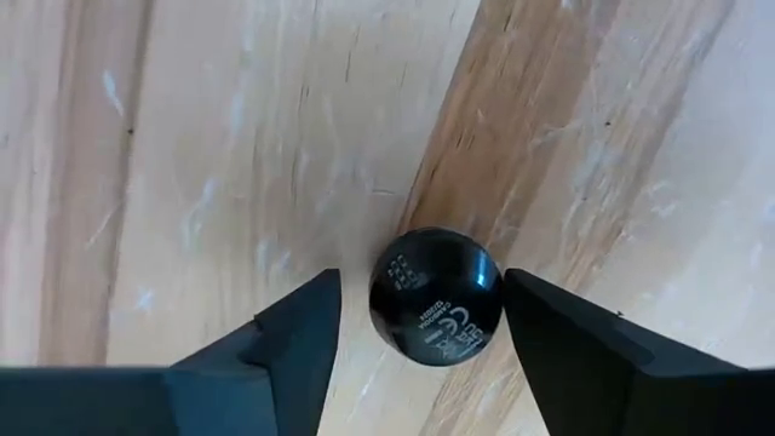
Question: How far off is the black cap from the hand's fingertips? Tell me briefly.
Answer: Looks like 0.6 in.

